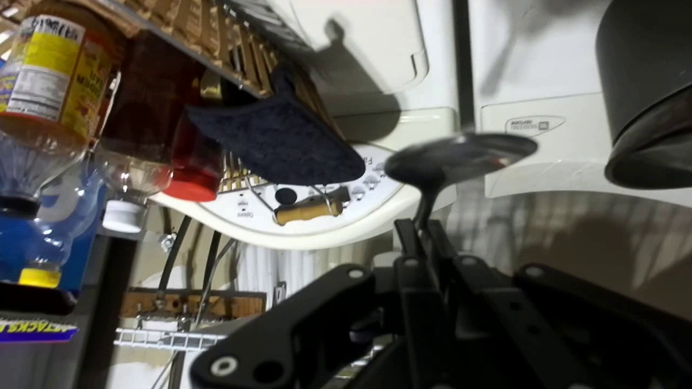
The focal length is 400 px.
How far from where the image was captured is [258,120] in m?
0.323

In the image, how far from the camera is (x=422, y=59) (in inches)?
15.76

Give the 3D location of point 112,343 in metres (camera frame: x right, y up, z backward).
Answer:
(-0.580, -0.362, -0.975)

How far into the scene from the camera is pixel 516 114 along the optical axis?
0.481m

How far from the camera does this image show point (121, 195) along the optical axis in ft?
1.116

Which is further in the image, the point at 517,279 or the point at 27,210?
the point at 27,210

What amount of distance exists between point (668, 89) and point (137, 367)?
1.102m

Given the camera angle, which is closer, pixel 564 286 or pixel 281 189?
pixel 564 286

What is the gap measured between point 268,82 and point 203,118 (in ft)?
0.228

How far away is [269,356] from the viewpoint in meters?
0.087

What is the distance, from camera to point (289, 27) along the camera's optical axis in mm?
373

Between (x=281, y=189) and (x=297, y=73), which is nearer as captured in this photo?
(x=297, y=73)

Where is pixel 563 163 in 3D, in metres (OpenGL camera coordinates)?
(0.280, 0.043, -0.518)

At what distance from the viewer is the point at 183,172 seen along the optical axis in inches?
16.47

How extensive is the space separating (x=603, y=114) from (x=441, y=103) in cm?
18.5

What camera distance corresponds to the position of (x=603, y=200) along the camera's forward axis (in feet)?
2.471

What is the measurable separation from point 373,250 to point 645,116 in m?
0.645
